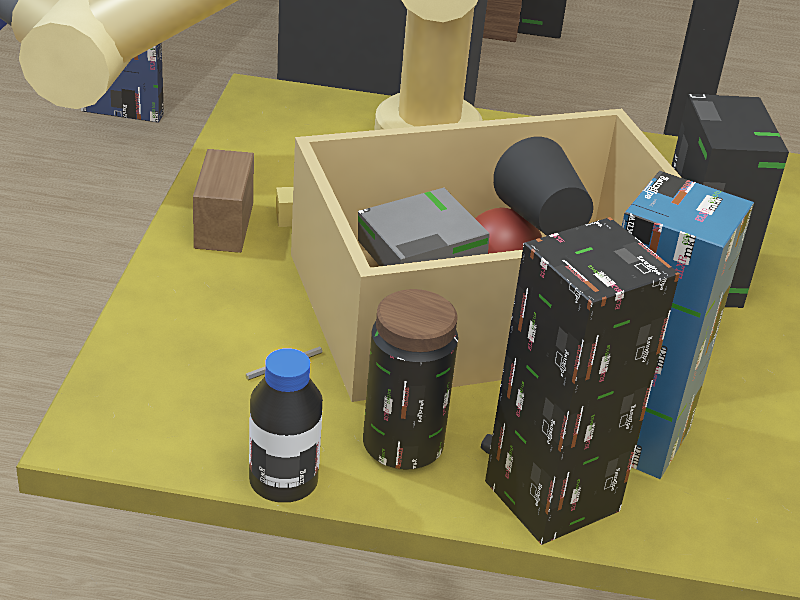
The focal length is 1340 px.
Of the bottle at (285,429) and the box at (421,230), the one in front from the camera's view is the bottle.
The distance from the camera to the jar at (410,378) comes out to 917 mm.
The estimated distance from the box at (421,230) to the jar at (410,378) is 173 mm.
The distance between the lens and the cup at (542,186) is 1069 mm.
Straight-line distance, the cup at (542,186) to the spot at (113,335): 365 mm.
